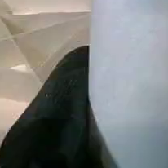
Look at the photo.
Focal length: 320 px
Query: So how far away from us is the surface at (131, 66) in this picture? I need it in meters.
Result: Maybe 0.065 meters.
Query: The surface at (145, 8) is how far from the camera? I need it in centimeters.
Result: The camera is 6.1 centimeters from the surface at (145, 8).
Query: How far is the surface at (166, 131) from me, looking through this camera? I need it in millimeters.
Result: The surface at (166, 131) sits about 64 millimeters away.
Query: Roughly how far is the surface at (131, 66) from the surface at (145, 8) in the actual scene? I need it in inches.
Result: About 0.5 inches, straight-line.
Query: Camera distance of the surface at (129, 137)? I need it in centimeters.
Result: Its depth is about 6.7 centimeters.
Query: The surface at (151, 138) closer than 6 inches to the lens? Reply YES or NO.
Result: YES
